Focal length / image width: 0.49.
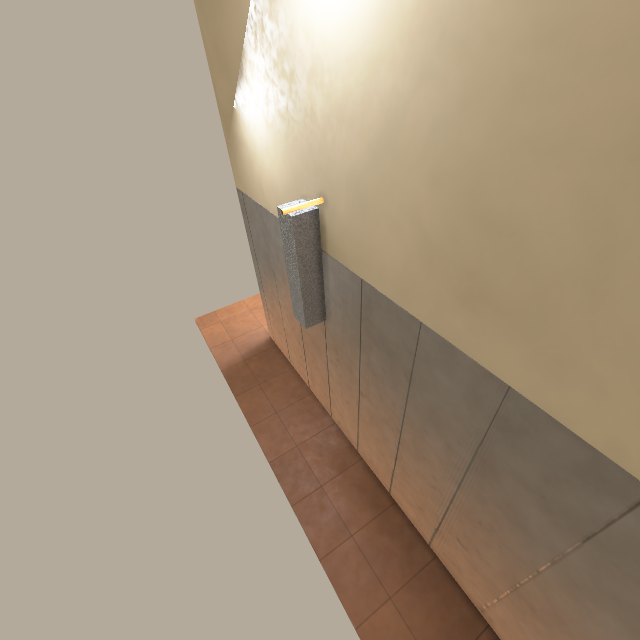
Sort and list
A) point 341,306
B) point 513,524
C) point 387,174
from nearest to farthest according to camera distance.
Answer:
point 387,174 < point 513,524 < point 341,306

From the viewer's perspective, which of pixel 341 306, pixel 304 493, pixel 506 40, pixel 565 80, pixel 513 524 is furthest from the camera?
pixel 304 493

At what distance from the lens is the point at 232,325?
3064 millimetres

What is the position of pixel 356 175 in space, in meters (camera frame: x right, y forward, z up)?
(0.112, 1.006, 0.442)

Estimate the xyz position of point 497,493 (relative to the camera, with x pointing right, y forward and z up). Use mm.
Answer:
(554, 1025, -541)

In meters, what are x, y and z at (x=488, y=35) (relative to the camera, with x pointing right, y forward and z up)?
(0.286, 0.558, 0.483)

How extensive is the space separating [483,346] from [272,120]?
1170 millimetres

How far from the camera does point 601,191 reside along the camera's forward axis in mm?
510

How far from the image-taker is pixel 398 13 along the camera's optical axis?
68.1 cm

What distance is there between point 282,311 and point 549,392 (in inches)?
68.65

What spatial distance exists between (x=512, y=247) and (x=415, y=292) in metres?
0.339

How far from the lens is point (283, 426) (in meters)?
2.232

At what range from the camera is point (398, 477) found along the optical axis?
1661mm

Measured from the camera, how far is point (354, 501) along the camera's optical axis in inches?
72.69

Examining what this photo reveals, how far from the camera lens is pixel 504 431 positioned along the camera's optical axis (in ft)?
2.930

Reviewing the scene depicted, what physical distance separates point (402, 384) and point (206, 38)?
72.09 inches

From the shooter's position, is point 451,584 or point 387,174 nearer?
point 387,174

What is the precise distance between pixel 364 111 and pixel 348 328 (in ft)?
2.780

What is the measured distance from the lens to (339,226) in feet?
3.953

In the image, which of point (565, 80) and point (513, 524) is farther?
point (513, 524)

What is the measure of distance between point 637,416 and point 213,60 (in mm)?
2063

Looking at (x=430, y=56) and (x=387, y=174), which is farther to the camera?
(x=387, y=174)

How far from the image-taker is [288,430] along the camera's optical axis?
220.7cm
